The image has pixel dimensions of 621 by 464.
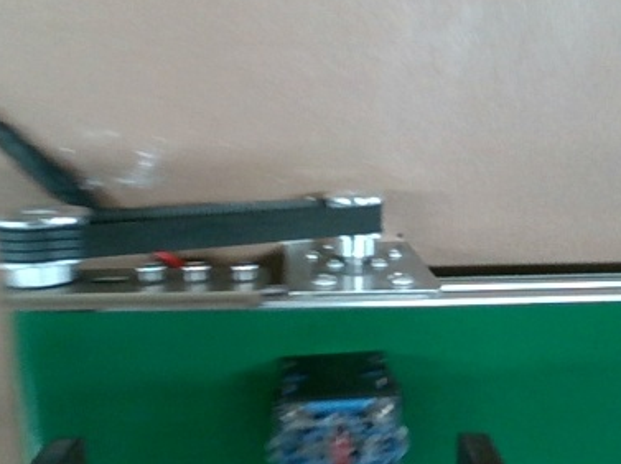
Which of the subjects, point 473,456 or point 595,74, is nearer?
point 473,456

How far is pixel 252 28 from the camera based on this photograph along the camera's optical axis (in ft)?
0.790

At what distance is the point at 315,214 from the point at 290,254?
1.6cm

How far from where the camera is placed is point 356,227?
220 millimetres

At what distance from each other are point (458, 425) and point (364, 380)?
0.131 feet

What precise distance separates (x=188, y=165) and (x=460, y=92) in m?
0.111

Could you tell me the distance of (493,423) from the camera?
0.675 ft

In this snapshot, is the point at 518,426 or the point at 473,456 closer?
the point at 473,456

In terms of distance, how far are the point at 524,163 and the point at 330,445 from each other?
14.3 centimetres

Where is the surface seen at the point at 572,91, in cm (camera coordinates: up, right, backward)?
(5.6, 10.5, -25.2)

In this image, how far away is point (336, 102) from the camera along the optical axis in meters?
0.249

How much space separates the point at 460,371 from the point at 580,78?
131 mm

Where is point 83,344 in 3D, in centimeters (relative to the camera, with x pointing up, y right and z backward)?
(-3.4, -6.9, -19.6)

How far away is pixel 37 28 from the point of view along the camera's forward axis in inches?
9.33

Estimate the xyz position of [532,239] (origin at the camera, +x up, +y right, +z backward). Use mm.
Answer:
(-3, 93, -266)

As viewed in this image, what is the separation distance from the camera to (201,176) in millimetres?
253

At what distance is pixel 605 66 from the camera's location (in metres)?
0.251

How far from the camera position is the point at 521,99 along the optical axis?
0.252 m

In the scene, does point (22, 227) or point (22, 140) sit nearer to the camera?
point (22, 227)

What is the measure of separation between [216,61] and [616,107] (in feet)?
0.529

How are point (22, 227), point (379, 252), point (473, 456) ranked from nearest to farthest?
1. point (473, 456)
2. point (22, 227)
3. point (379, 252)

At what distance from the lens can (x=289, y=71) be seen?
0.245 meters

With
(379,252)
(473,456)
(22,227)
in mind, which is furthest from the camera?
(379,252)
